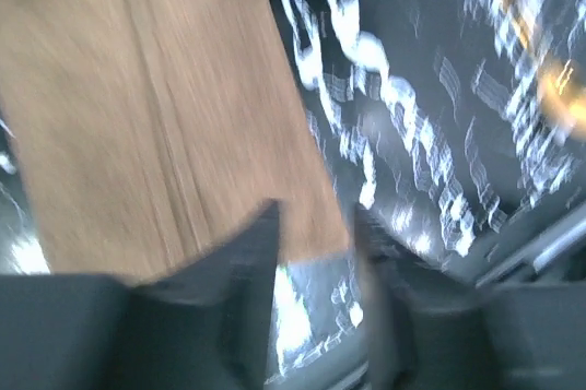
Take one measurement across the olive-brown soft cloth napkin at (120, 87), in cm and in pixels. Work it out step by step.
True size ≈ 16.7 cm
Endpoints: (8, 125), (278, 35)
Apparent size = √((278 - 8)² + (125 - 35)²) = 285 px
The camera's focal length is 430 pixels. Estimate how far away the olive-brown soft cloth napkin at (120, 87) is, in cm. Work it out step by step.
Depth = focal length × true size / apparent size = 430 × 16.7 / 285 = 25.2 cm
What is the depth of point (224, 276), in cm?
8.1
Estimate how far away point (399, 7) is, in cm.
32.7
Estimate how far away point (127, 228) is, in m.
0.245
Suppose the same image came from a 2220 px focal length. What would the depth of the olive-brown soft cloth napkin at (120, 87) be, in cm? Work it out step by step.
Depth = focal length × true size / apparent size = 2220 × 16.7 / 285 = 130.1 cm
